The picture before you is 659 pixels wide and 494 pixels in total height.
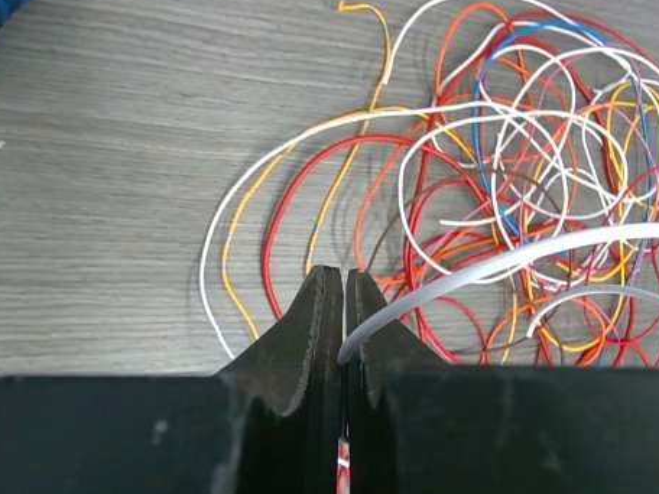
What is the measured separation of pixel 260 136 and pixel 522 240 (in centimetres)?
15.4

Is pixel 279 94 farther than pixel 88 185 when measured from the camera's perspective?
Yes

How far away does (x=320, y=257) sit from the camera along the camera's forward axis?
0.283m

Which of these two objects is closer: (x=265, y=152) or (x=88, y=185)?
(x=88, y=185)

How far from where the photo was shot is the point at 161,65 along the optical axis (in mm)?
245

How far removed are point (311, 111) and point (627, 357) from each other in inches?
10.45

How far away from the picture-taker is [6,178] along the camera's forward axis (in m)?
0.231

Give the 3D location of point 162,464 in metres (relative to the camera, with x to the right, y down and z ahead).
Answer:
(-0.009, 0.012, 0.032)

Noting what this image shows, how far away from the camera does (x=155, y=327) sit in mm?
260

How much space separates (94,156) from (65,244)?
0.039 metres

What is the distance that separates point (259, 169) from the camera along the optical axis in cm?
26.7

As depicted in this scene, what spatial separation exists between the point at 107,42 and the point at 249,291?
0.412 ft

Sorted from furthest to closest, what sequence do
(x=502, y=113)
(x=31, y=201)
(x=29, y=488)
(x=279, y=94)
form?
(x=502, y=113) > (x=279, y=94) > (x=31, y=201) > (x=29, y=488)

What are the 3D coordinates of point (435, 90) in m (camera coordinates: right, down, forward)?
(0.055, -0.082, 0.289)

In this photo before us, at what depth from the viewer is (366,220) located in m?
0.289

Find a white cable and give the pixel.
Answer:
(581, 240)

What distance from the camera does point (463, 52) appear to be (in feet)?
0.975

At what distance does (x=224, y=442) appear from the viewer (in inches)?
1.28
